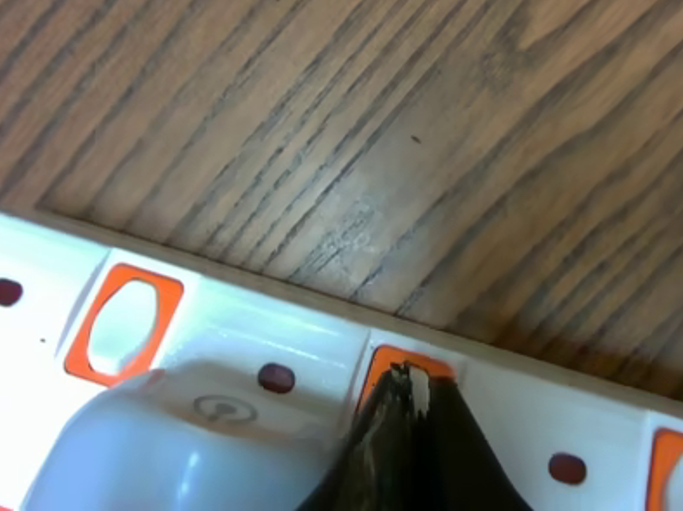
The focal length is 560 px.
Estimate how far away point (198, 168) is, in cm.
13.2
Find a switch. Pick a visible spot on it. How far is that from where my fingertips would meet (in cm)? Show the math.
Where the fingertips would meet: pixel (423, 403), depth ≈ 9.5 cm
Switch: pixel (123, 326), depth ≈ 10.5 cm
Ahead = object depth − fingertip depth = 10.5 − 9.5 = 1.0 cm
Right of the fingertips ≈ -5.6 cm
Down from the fingertips ≈ -1.0 cm
Straight-line distance = √(ahead² + right² + down²) = √(1.0² + (-5.6)² + (-1.0)²) = 5.8 cm
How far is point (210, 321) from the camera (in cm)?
10.6
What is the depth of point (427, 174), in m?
0.130
